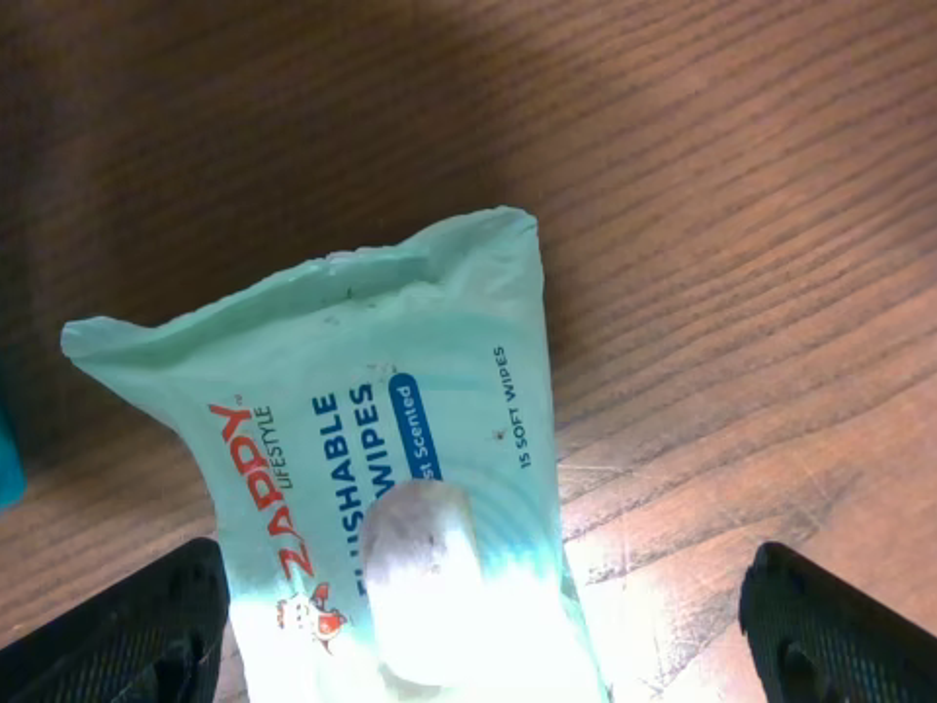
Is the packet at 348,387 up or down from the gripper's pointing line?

up

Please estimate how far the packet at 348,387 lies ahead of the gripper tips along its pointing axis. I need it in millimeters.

around 17mm

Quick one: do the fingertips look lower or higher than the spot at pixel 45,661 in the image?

higher

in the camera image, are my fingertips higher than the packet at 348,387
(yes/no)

no

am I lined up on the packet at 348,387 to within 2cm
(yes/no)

no

